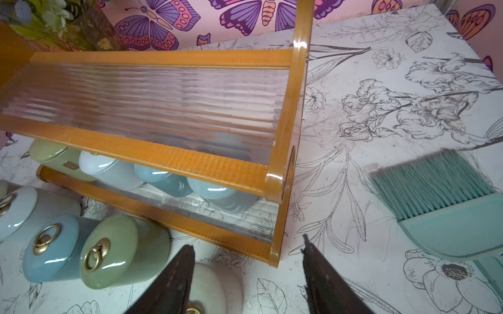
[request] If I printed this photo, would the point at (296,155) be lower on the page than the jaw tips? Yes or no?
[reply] No.
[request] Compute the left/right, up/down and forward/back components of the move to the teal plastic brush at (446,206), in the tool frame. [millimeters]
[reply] Right by 252 millimeters / down by 68 millimeters / forward by 112 millimeters.
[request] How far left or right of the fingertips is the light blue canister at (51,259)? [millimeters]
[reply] Left by 234 millimeters.
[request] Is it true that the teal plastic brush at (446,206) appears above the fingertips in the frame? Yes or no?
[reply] Yes.
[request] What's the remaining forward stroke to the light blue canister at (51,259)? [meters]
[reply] 0.071 meters.
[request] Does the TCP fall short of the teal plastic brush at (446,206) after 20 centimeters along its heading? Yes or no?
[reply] No.
